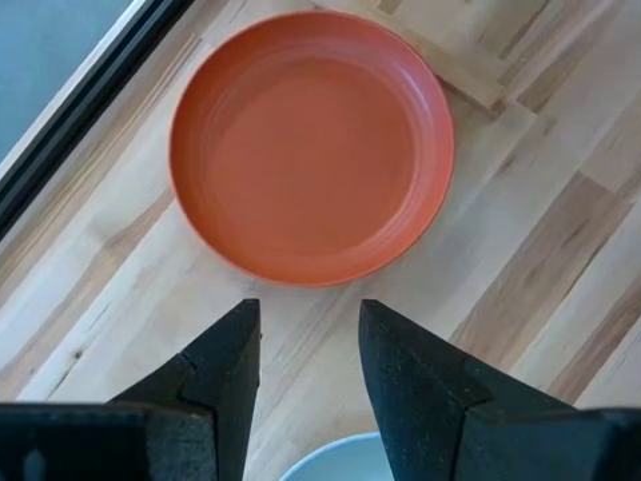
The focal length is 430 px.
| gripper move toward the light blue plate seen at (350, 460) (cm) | right 3.9, down 17.7, forward 12.4 |
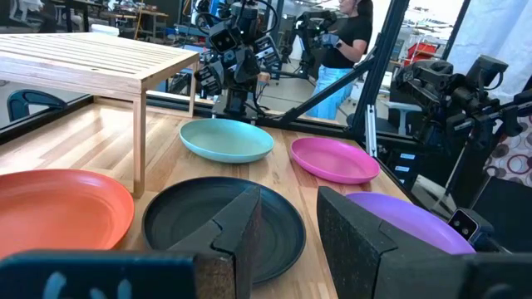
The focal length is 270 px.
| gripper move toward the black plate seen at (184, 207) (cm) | left 12.5, down 14.1, forward 22.2 |
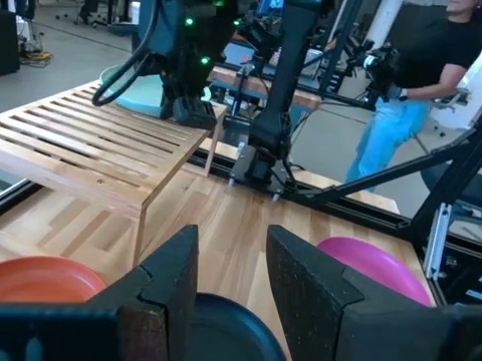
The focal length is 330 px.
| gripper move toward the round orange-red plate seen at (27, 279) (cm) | left 24.3, down 20.4, forward 25.3 |
